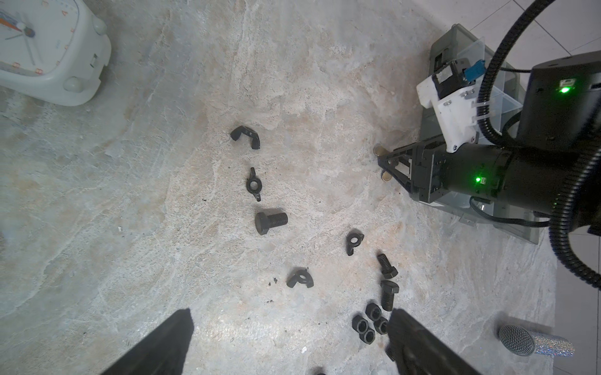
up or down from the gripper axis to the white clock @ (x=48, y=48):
up
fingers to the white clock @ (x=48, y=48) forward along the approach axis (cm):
16
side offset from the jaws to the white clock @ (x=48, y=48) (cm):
21 left
